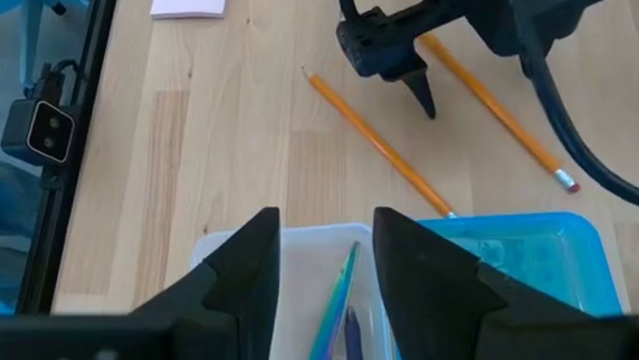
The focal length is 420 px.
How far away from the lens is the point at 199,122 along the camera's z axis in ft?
1.19

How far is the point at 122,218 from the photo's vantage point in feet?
1.11

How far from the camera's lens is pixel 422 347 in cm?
8.2

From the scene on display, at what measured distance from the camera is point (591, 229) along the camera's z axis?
291 millimetres

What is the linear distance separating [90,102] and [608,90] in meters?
0.44

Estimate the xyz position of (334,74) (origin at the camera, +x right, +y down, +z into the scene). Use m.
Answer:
(0.012, -0.092, 0.369)

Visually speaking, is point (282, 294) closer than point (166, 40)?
Yes

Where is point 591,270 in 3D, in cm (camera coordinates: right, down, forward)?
(17.9, 6.0, 29.5)

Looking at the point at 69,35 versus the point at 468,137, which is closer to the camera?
the point at 468,137

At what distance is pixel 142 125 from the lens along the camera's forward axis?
365 mm

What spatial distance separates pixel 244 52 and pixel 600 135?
299 mm

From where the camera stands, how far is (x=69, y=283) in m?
0.33

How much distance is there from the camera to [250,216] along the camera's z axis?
0.34 meters

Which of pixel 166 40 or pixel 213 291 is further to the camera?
pixel 166 40

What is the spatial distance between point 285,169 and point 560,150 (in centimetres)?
21.3

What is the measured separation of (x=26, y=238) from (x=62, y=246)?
2.910 feet

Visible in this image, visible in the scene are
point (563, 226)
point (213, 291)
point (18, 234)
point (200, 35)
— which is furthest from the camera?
point (18, 234)

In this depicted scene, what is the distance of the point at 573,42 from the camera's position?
36.3cm

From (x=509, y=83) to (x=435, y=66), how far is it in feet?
0.20

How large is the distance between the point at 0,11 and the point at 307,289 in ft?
4.66

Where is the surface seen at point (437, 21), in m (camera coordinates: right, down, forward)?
(0.075, -0.102, 0.273)

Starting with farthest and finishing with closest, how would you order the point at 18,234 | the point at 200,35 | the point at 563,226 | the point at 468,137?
the point at 18,234
the point at 200,35
the point at 468,137
the point at 563,226

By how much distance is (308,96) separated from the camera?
364 millimetres
